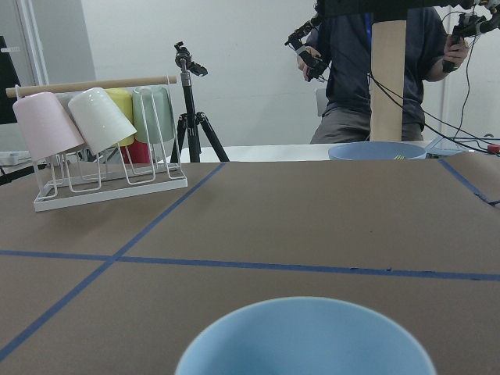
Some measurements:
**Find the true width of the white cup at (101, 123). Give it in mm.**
64

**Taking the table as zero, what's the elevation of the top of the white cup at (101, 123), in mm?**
157

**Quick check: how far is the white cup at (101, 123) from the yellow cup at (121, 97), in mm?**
67

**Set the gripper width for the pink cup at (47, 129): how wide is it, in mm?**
63

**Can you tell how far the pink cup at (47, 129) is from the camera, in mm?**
504

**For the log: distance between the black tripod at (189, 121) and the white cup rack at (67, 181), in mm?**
336

